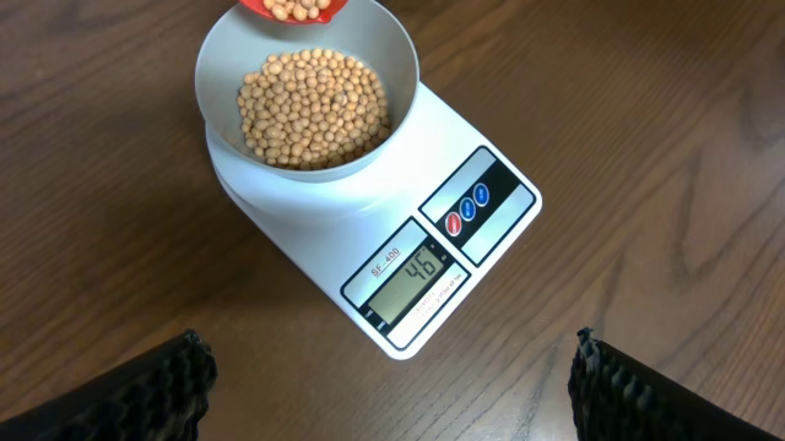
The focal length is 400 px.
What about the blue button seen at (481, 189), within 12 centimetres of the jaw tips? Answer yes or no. No.
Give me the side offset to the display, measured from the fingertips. 1.5 centimetres to the right.
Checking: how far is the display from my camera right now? ~25.5 centimetres.
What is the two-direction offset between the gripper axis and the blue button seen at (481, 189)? 5.8 centimetres to the right; 2.9 centimetres down.
